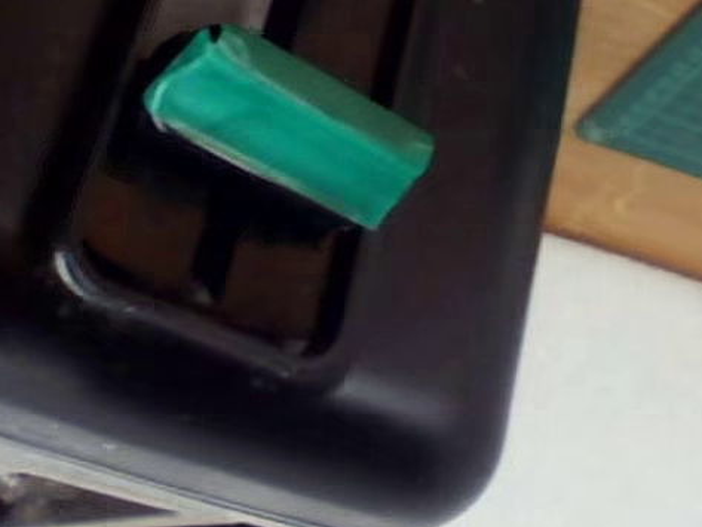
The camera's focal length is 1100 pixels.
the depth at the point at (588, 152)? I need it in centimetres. 63.8 cm
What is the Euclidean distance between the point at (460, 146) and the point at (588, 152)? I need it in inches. 14.2 in
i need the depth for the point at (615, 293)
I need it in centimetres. 72.6 cm
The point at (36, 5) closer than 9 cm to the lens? no
